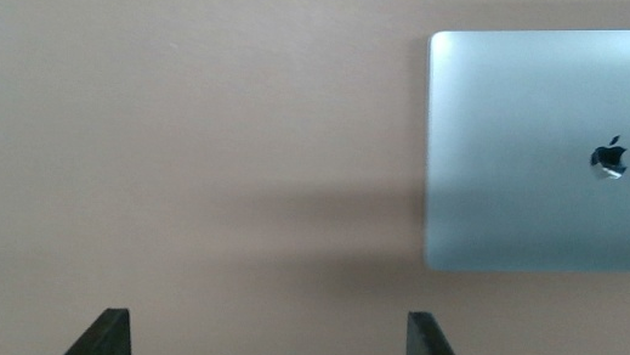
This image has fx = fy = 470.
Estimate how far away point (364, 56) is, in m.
0.410
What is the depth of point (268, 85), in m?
0.417
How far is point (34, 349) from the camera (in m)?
0.453
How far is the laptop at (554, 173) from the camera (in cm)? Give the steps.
Real size ~ 20.8 cm
Edges: (554, 31), (554, 270)
Size in the image = 270 - 31 = 239 px
Distance = focal length * real size / size in the image = 470 * 20.8 / 239 = 40.9 cm
